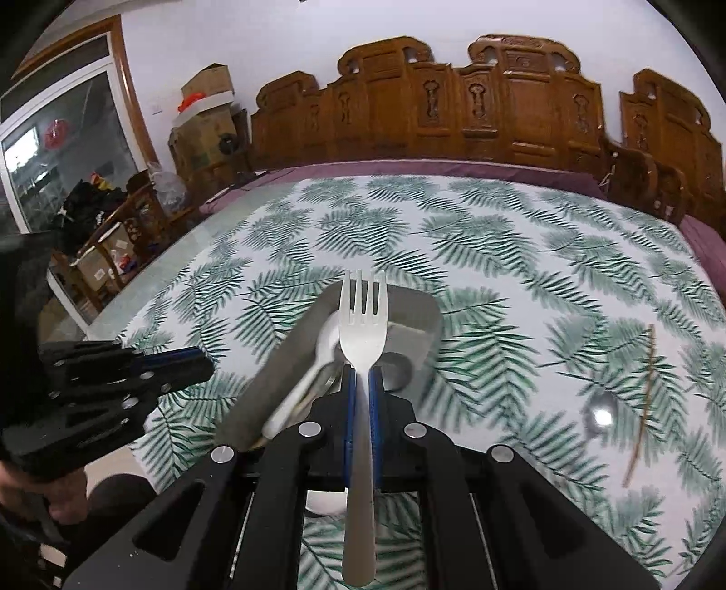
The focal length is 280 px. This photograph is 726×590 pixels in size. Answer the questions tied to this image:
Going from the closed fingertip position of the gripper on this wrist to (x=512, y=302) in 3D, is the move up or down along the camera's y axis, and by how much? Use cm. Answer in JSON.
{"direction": "up", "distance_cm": 4.1}

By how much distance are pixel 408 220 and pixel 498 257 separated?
0.185m

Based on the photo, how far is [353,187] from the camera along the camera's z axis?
679mm

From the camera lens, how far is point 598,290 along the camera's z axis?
268 mm

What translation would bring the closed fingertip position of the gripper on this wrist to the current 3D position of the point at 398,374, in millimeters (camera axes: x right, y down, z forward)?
(33, 27, 122)

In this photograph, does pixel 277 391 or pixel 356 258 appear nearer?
pixel 277 391

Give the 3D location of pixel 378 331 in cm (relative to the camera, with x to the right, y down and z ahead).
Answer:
(0.9, 1.3, 14.2)

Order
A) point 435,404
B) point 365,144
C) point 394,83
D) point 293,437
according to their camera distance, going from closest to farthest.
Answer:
point 293,437 < point 435,404 < point 394,83 < point 365,144

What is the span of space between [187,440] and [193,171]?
193.0 centimetres

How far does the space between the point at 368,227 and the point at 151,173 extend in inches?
81.36

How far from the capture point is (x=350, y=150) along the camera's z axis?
1.368 metres

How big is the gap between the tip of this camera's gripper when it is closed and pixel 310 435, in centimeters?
5.6

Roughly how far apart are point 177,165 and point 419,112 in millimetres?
1768

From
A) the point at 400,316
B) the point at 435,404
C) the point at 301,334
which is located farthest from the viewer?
the point at 400,316

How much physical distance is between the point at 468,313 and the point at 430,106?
122.9 cm

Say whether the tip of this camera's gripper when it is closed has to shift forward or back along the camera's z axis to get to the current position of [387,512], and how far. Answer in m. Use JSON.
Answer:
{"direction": "forward", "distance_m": 0.036}

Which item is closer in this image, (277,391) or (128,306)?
(277,391)

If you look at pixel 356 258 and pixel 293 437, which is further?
pixel 356 258

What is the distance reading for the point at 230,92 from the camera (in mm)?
1444

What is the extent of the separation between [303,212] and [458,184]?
36.8cm

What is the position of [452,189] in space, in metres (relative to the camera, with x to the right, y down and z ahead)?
(0.204, -0.262, 0.563)

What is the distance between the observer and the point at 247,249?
53.3 centimetres

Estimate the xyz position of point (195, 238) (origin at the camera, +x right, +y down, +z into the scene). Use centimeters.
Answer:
(-48.3, -19.8, 69.9)

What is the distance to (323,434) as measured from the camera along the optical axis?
77mm

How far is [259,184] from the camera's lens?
1.444 meters

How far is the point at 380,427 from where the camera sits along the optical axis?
0.273 feet

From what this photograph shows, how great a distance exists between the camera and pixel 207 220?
80.2 cm
